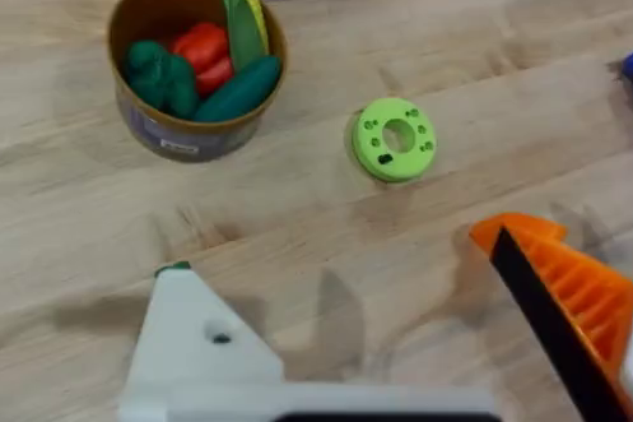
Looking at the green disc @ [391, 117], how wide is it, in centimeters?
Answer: Approximately 8.5 cm
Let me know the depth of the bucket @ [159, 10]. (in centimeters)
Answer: Approximately 39.1 cm
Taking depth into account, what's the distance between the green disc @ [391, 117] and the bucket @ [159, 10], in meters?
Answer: Approximately 0.243 m
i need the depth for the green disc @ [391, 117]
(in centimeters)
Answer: Approximately 47.8 cm
